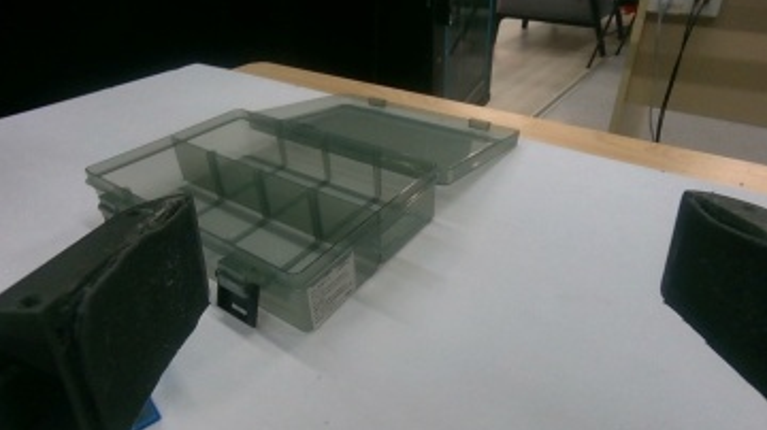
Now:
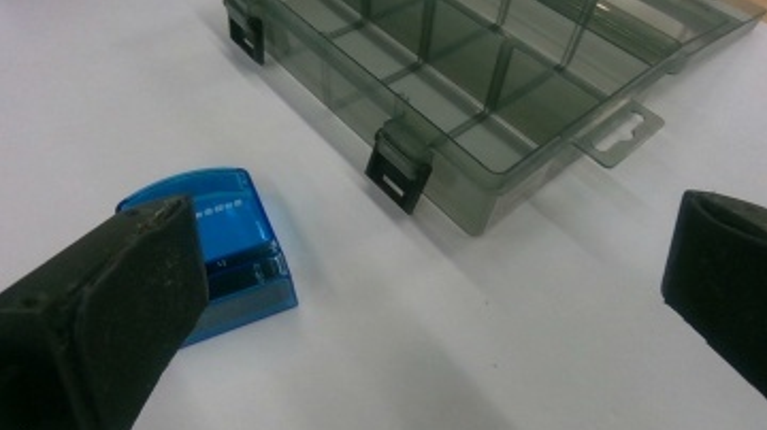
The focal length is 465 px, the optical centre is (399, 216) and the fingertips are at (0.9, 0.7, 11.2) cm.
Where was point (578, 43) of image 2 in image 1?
[380, 179]
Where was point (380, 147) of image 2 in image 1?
[220, 281]
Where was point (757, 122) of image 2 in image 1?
[524, 204]
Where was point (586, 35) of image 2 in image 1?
[383, 171]
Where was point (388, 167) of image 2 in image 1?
[232, 295]
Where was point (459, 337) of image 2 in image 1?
[297, 408]
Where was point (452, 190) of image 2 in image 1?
[288, 302]
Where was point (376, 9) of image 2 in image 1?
[229, 189]
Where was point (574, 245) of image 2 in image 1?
[389, 320]
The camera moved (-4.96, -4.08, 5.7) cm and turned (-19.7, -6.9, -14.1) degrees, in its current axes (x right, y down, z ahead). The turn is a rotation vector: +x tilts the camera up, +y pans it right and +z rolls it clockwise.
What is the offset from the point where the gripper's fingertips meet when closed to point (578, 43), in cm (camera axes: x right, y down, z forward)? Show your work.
Same point in image 1: (380, 179)
Lens distortion: small
Corrected for the turn = (380, 179) rotated by (19.7, 6.9, 14.1) degrees = (469, 11)
Parallax in x = 469 − 578 = -109 px
Pixels from centre = 469 − 399 = 70 px
Depth = (focal length × move right − pixels from centre × move ahead) ÷ parallax = (465 × (-4.96) − 70 × 5.7) ÷ (-109) = (-2306.4 − 399) ÷ (-109) = -2705.4 ÷ (-109) = 24.8 cm
Right of the camera = (x − centre x) × depth ÷ focal length = (578 − 399) × 24.8 ÷ 465 = 9.5 cm
Down from the camera = (y − centre y) × depth ÷ focal length = (43 − 216) × 24.8 ÷ 465 = -9.2 cm
Offset = (right, down, depth) − fingertips = (9.5, -9.2, 24.8) − (0.9, 0.7, 11.2) = (8.6, -9.9, 13.6) cm
Is that point where the fingertips would close? no
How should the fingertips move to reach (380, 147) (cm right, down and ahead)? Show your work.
Same point in image 1: (220, 281)
Lens distortion: small
Corrected for the turn = (220, 281) rotated by (19.7, 6.9, 14.1) degrees = (287, 83)
Parallax in x = 287 − 380 = -93 px
Pixels from centre = 287 − 399 = -112 px
Depth = (focal length × move right − pixels from centre × move ahead) ÷ parallax = (465 × (-4.96) − (-112) × 5.7) ÷ (-93) = (-2306.4 − (-638.4)) ÷ (-93) = -1668 ÷ (-93) = 17.9 cm
Right of the camera = (x − centre x) × depth ÷ focal length = (380 − 399) × 17.9 ÷ 465 = -0.7 cm
Down from the camera = (y − centre y) × depth ÷ focal length = (147 − 216) × 17.9 ÷ 465 = -2.7 cm
Offset = (right, down, depth) − fingertips = (-0.7, -2.7, 17.9) − (0.9, 0.7, 11.2) = (-1.6, -3.4, 6.7) cm
Is that point where the fingertips would close? no
